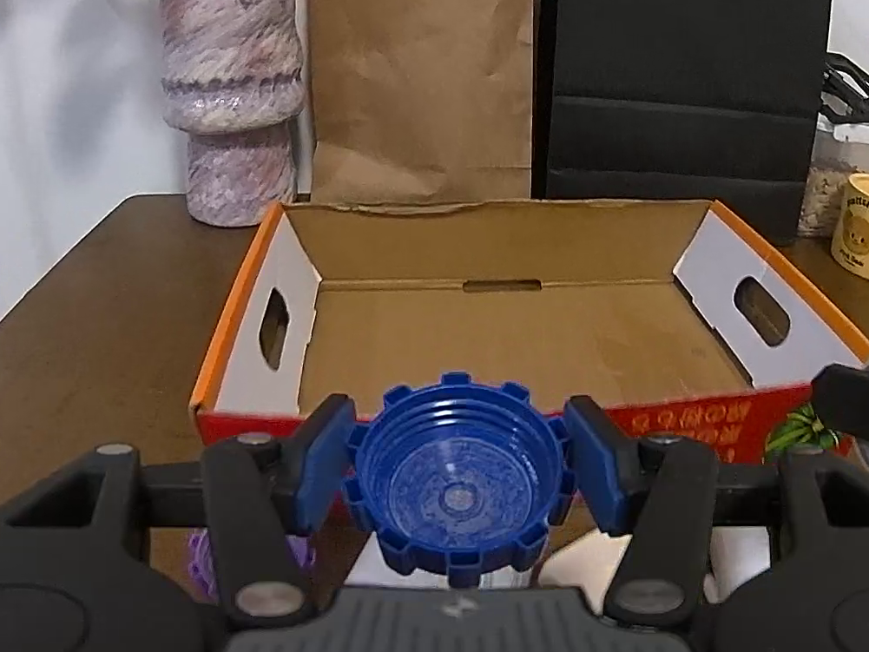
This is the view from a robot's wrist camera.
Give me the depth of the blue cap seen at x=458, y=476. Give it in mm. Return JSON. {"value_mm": 136}
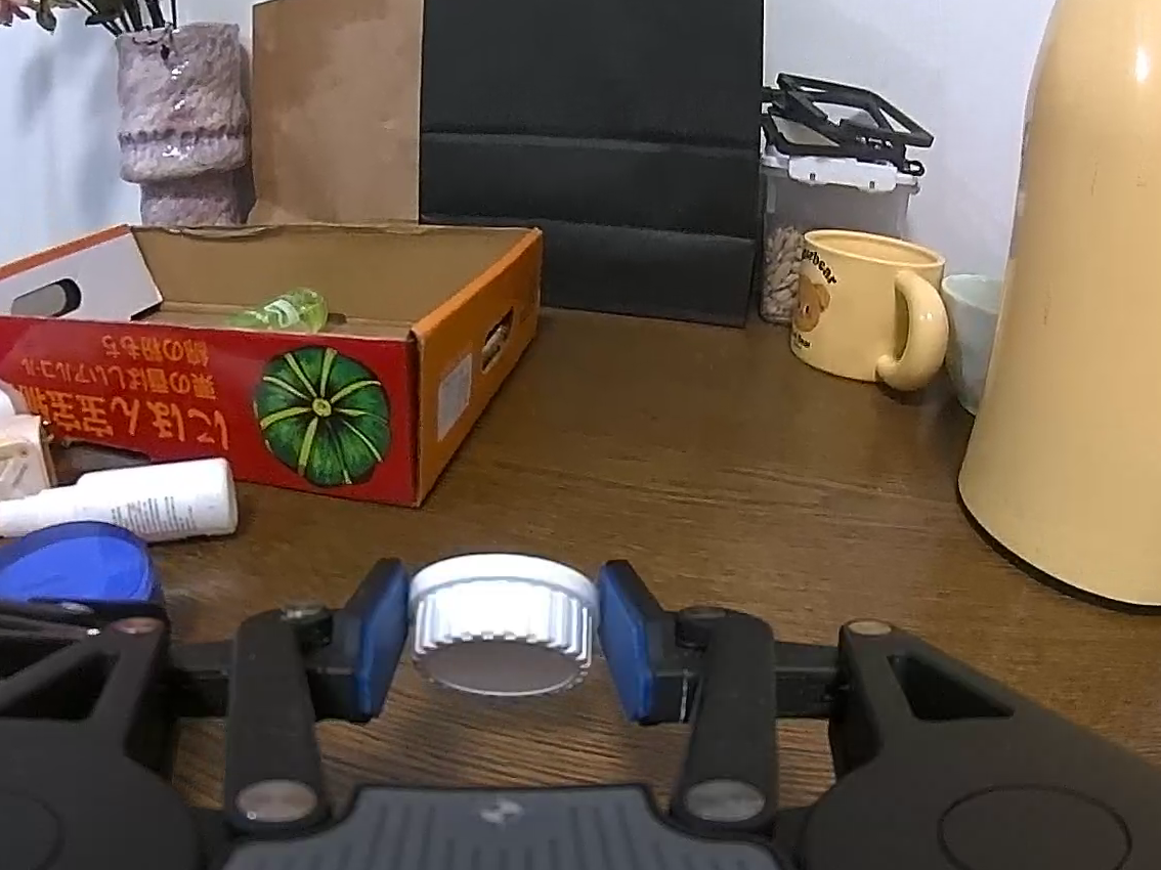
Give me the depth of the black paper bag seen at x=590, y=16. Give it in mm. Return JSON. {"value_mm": 492}
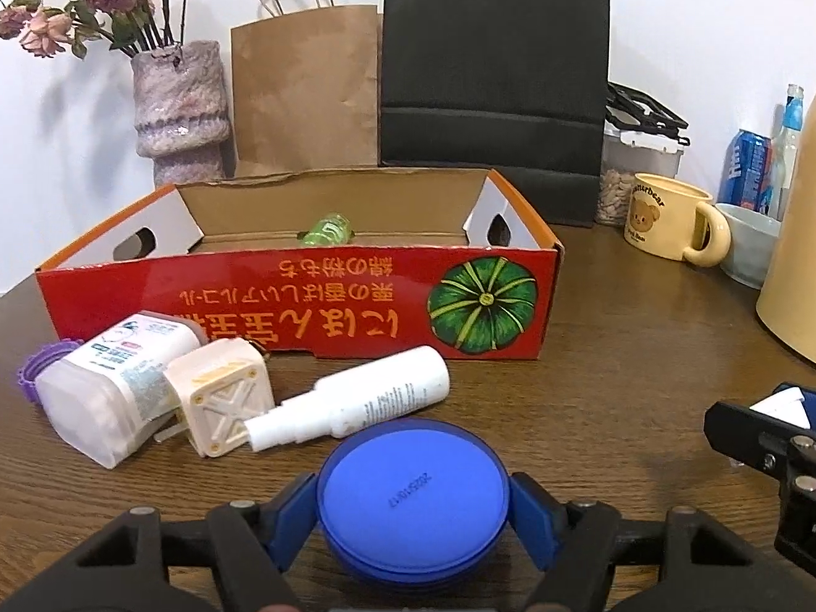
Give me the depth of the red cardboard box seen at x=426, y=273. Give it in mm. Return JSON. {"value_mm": 235}
